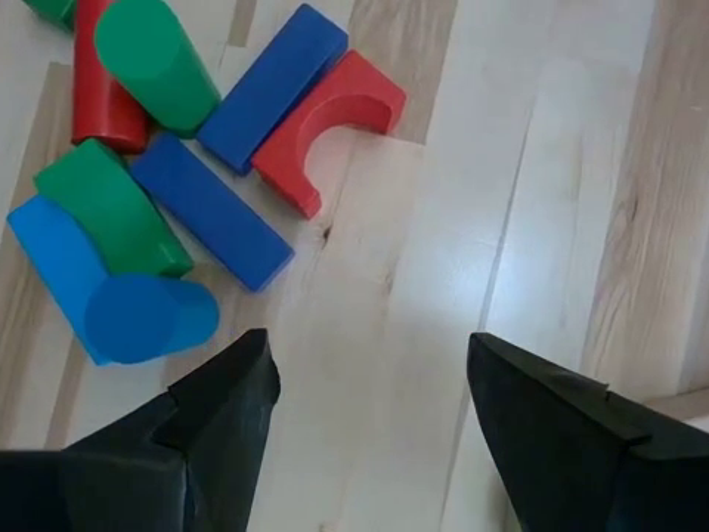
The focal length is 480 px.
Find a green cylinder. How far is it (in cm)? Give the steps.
Position in the image: (149, 58)
Endpoints: (131, 92), (187, 35)
Size in the image = sqrt((187 - 131)^2 + (92 - 35)^2) = 80 px
Physical size: about 2.7 cm
Distance = focal length * physical size / size in the image = 480 * 2.7 / 80 = 16.2 cm
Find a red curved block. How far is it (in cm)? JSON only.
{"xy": [356, 98], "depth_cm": 18.9}
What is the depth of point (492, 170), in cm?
21.4
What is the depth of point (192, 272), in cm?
21.5
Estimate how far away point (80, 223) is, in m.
0.203
